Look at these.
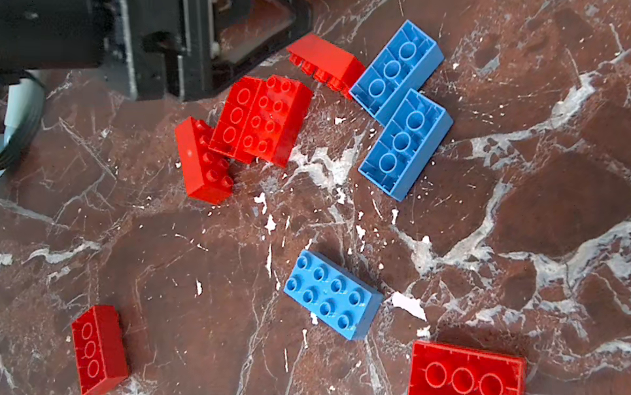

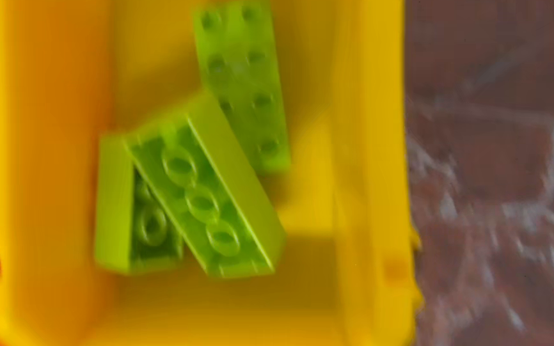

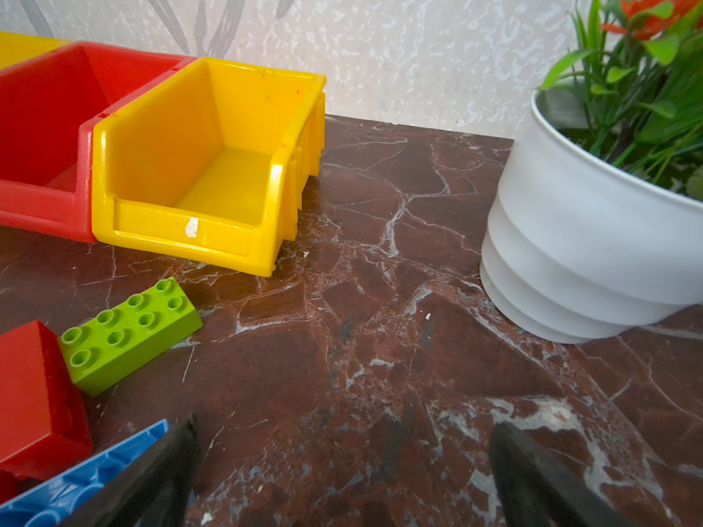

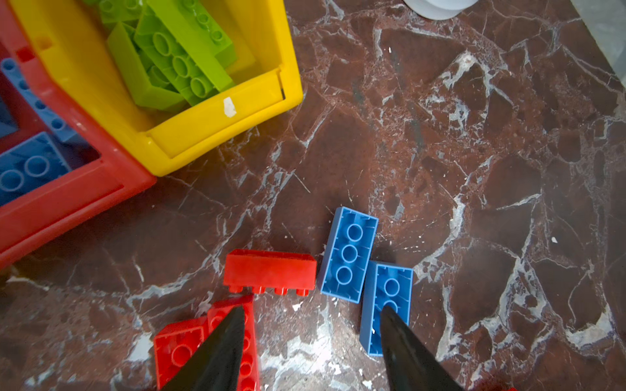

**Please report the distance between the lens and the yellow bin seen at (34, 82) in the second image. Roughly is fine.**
about 0.13 metres

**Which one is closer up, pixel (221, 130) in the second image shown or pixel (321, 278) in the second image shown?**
pixel (221, 130) in the second image shown

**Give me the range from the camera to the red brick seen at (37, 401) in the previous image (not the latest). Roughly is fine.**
about 0.13 metres

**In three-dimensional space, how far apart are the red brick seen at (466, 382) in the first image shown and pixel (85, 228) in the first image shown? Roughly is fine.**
about 0.41 metres

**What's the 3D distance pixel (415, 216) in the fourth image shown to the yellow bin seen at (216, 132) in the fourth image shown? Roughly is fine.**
about 0.18 metres

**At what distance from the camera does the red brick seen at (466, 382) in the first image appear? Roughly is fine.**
about 0.24 metres

